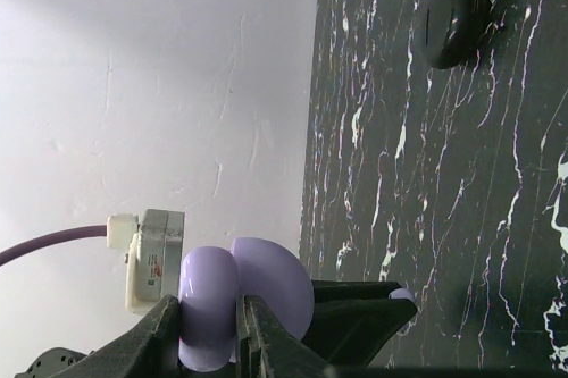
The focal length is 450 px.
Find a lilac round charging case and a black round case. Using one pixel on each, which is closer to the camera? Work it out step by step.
Lilac round charging case: pixel (210, 300), depth ≈ 14.3 cm
Black round case: pixel (453, 21), depth ≈ 24.2 cm
Comparison: 14.3 < 24.2
Closer: lilac round charging case
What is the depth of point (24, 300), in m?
0.80
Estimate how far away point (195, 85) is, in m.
0.72
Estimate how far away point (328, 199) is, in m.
0.57
